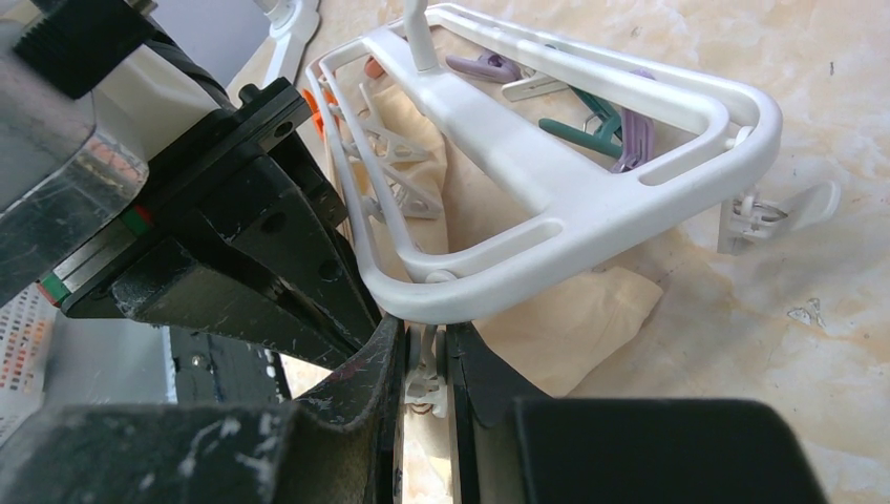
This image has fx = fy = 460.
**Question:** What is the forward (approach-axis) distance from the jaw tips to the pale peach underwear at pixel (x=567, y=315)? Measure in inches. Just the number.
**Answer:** 1.4

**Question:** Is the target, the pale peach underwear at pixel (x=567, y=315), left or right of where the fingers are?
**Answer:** right

